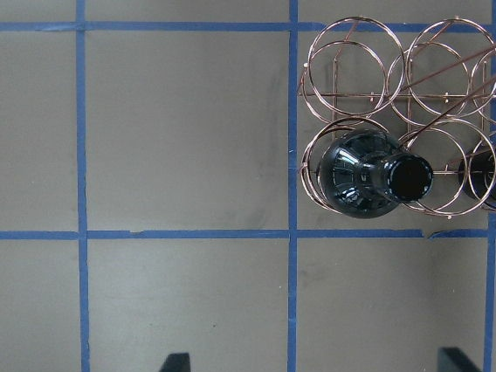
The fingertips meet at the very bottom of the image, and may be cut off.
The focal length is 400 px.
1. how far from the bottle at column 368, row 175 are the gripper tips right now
About 0.151 m.
